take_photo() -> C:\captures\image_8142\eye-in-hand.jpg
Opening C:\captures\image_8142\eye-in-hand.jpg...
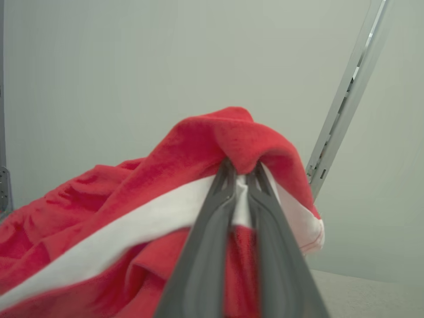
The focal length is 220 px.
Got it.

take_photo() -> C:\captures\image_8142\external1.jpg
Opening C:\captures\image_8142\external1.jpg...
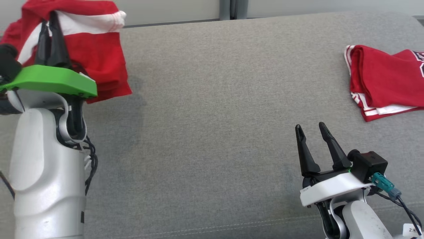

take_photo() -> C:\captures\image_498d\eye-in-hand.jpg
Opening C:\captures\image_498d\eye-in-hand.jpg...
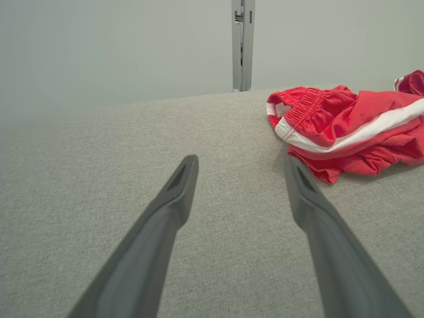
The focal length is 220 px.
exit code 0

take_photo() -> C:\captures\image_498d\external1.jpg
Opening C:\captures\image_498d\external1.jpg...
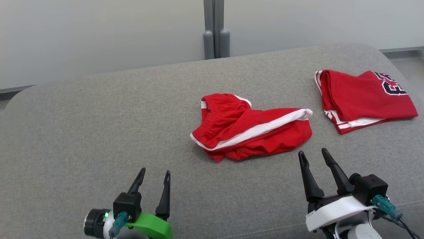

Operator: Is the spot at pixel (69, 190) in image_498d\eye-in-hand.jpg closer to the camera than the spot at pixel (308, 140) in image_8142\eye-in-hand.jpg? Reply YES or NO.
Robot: YES
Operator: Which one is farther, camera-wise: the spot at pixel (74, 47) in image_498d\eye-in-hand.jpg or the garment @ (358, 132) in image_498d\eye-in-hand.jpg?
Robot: the spot at pixel (74, 47) in image_498d\eye-in-hand.jpg
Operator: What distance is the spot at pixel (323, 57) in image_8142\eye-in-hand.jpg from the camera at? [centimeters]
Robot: ~58.1cm
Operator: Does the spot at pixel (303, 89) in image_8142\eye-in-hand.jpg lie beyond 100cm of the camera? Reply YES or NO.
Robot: NO
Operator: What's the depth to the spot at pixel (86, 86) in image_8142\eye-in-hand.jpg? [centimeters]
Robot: ~66.0cm
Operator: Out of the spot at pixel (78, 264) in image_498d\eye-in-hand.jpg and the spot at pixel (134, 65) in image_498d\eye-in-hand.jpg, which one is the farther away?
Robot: the spot at pixel (134, 65) in image_498d\eye-in-hand.jpg
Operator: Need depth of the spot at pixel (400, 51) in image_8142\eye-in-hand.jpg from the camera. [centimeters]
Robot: ~55.2cm
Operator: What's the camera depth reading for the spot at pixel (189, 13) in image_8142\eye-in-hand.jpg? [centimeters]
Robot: ~57.5cm
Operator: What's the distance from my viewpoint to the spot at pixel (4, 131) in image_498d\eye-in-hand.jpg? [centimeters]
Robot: ~39.4cm
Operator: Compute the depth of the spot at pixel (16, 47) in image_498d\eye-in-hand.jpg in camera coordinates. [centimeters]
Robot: ~64.3cm
